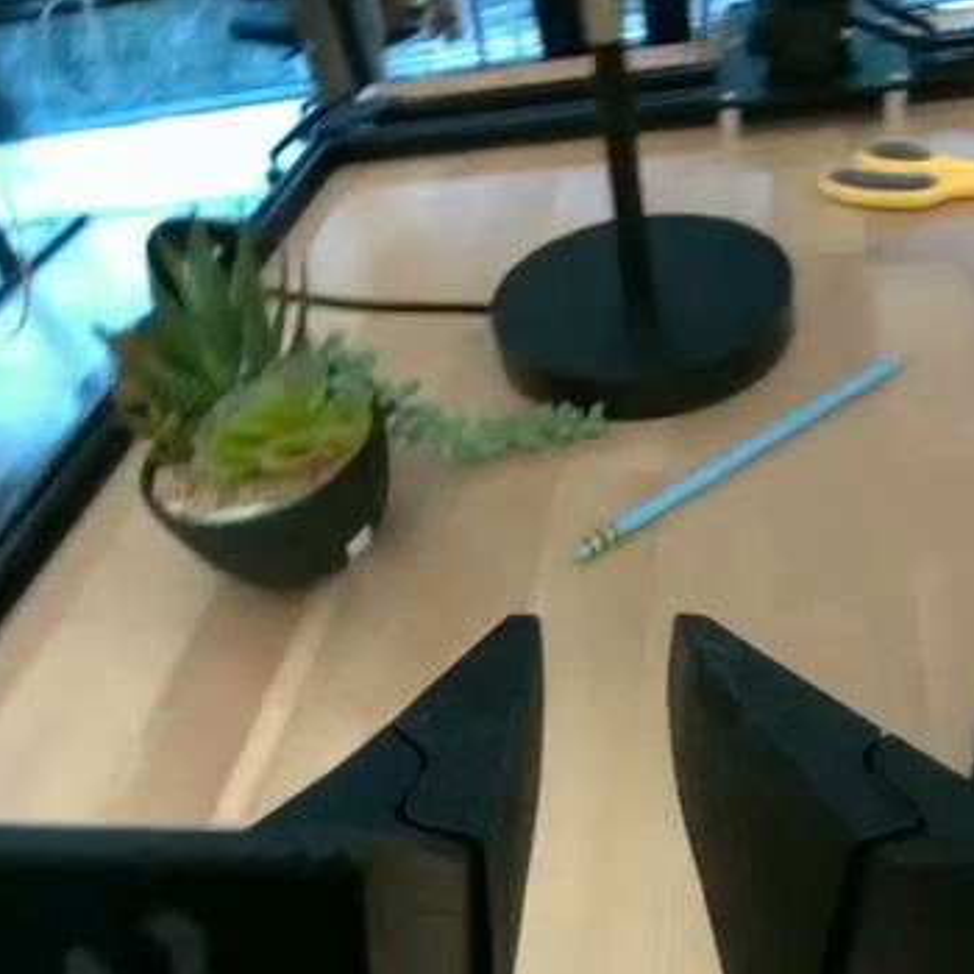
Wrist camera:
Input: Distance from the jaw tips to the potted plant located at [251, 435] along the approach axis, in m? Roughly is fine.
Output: 0.23 m
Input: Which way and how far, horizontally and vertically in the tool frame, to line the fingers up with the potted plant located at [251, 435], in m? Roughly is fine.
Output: left: 0.11 m and down: 0.04 m
